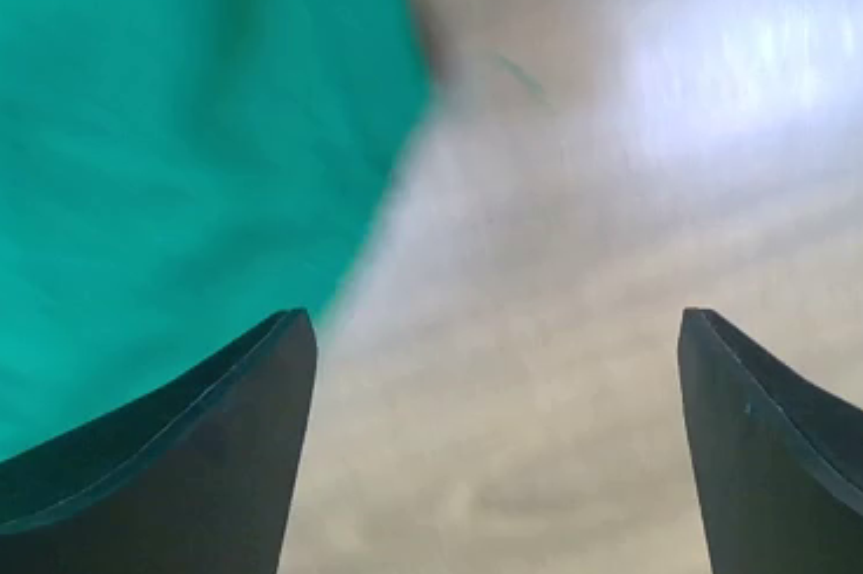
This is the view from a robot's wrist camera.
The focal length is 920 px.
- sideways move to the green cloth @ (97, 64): Left by 3.4 in.
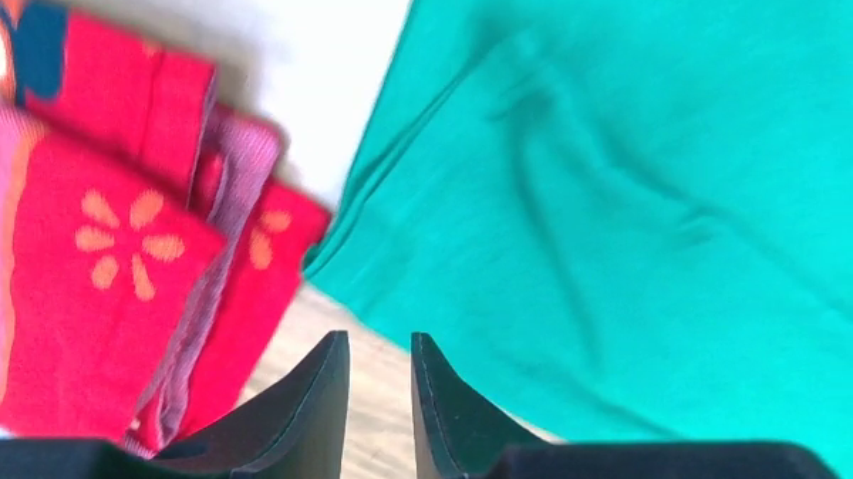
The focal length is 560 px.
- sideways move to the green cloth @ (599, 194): Right by 3.3 in.
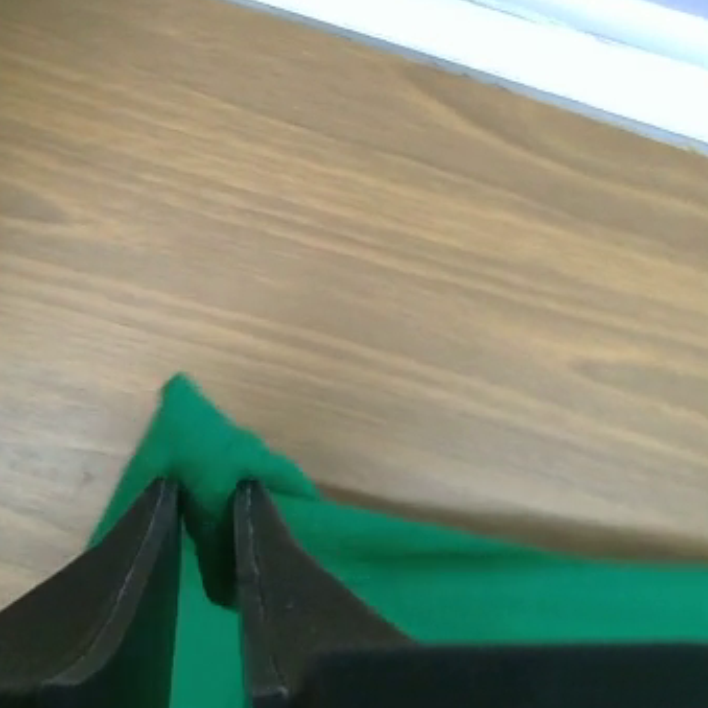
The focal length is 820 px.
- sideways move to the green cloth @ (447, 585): Right by 2.4 in.
